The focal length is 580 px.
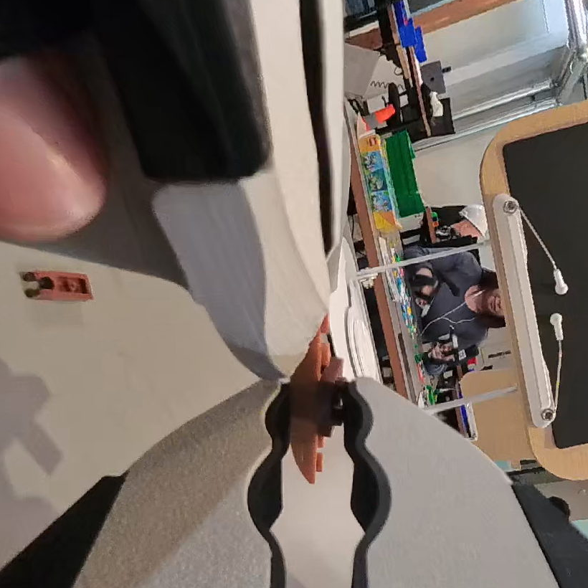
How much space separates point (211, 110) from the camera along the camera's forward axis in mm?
63

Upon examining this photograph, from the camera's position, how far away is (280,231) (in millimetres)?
78

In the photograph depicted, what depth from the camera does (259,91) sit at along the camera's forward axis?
0.065 m

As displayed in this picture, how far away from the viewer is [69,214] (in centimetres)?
7.7

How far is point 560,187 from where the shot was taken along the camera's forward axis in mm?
544

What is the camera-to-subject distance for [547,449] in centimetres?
52.7

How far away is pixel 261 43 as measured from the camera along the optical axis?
0.212ft

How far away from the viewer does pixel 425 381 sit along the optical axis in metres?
2.181
